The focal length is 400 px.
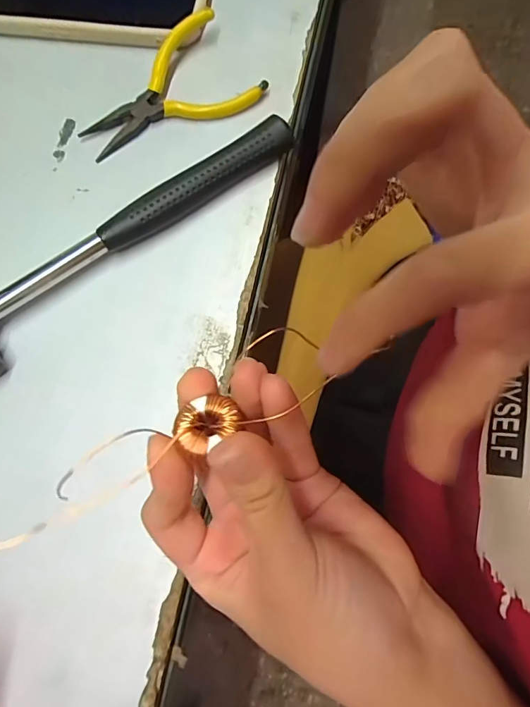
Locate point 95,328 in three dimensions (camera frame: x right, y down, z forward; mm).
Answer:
(-100, -15, 236)

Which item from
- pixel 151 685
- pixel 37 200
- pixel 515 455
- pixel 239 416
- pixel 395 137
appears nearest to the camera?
pixel 395 137

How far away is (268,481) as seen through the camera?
0.442ft

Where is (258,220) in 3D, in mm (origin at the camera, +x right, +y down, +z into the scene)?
(-4, -85, 249)

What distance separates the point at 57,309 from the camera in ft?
0.769

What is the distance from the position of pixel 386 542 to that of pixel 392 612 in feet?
0.077

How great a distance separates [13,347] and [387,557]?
22.0 centimetres

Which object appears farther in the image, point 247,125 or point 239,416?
point 247,125

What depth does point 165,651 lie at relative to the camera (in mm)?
208

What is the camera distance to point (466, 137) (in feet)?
0.302

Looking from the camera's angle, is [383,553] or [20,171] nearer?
[383,553]

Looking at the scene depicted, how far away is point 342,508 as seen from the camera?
168mm

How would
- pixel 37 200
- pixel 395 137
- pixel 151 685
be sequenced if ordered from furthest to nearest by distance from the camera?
pixel 37 200 > pixel 151 685 > pixel 395 137

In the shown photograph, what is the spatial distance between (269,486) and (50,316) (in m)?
0.174

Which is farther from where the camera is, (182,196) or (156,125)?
(156,125)

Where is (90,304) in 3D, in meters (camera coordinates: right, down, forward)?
(-0.103, -0.030, 0.236)

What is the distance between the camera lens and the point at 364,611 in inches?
5.42

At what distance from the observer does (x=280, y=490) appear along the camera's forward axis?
0.138 m

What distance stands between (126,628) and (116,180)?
252 millimetres

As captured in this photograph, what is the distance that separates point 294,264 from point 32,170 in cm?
26.9

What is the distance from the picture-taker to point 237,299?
0.783ft

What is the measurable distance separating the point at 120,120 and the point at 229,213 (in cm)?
9.8

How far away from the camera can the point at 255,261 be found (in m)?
0.244
